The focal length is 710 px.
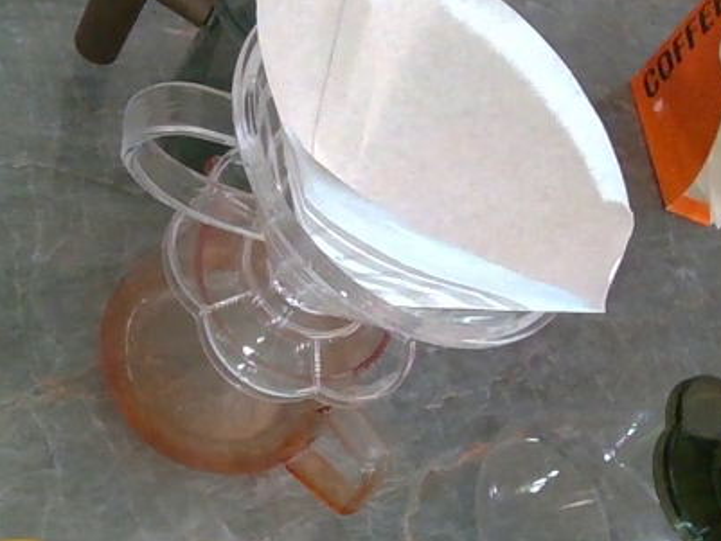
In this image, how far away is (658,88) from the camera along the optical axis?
559 mm

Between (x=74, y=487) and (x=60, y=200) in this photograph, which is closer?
(x=74, y=487)

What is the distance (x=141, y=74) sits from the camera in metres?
0.358

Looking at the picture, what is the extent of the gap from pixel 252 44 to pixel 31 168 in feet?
0.634

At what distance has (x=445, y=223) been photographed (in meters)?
0.151

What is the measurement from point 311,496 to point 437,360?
104mm

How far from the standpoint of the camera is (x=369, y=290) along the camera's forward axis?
152mm

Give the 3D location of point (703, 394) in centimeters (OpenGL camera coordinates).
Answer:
(13.9, -5.0, -27.6)

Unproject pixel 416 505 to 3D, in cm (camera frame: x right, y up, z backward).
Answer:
(2.6, -11.1, -32.5)

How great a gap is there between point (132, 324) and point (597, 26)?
49.2 centimetres

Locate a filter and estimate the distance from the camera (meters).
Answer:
(437,115), 0.174 meters

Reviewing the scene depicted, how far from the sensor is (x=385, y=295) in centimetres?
15.3

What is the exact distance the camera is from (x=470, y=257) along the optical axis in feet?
0.483

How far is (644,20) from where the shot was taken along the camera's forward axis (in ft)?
2.170

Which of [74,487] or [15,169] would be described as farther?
[15,169]

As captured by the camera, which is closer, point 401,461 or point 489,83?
point 489,83

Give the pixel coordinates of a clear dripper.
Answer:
[347, 304]

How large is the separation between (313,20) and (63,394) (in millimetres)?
184

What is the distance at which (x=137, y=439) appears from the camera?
0.279m

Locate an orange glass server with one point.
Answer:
(195, 392)
